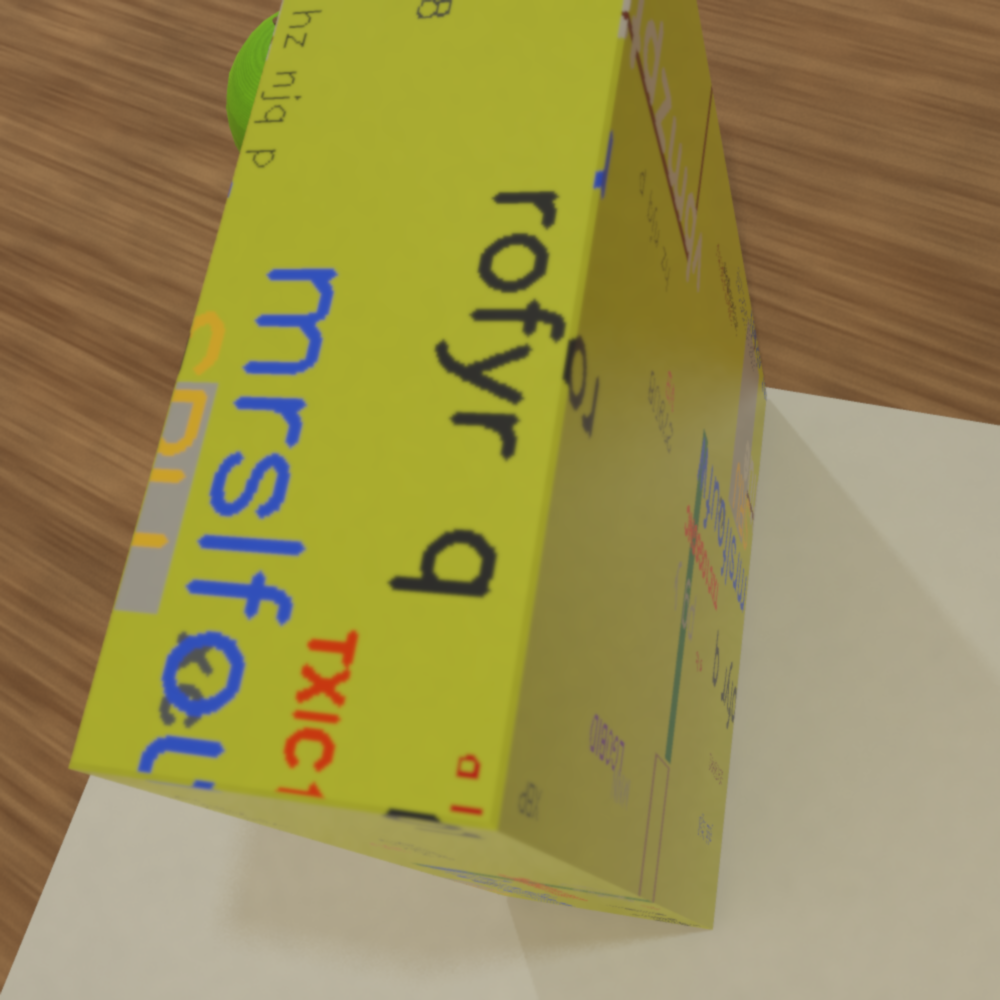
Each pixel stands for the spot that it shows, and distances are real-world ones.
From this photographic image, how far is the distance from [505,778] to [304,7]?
4.93 inches

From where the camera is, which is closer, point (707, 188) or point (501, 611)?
point (501, 611)

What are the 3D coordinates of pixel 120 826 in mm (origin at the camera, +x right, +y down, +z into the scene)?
(-117, 100, 378)

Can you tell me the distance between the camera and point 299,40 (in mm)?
190

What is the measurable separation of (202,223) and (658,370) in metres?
0.301

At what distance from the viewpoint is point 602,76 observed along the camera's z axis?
17.1 centimetres

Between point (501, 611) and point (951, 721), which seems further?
point (951, 721)

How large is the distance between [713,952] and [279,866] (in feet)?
0.417

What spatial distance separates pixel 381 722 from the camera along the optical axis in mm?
145

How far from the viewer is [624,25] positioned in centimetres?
17.4

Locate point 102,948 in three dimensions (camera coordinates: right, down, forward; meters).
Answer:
(-0.118, 0.133, 0.365)

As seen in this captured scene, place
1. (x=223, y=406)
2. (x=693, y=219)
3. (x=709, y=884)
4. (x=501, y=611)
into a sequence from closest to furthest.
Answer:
(x=501, y=611) → (x=223, y=406) → (x=693, y=219) → (x=709, y=884)

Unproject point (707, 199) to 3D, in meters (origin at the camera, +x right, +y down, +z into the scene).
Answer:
(0.042, -0.061, 0.249)

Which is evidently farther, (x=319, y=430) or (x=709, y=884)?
(x=709, y=884)

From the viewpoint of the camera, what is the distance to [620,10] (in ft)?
0.574

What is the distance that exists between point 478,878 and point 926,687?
0.458 feet

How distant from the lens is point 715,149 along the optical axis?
0.836 feet

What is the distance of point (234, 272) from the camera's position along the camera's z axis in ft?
0.580

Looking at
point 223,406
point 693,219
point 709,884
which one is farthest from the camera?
point 709,884

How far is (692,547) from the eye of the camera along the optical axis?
255 mm

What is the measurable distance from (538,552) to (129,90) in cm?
42.3

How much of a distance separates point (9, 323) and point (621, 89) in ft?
1.189

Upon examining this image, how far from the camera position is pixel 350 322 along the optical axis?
168mm
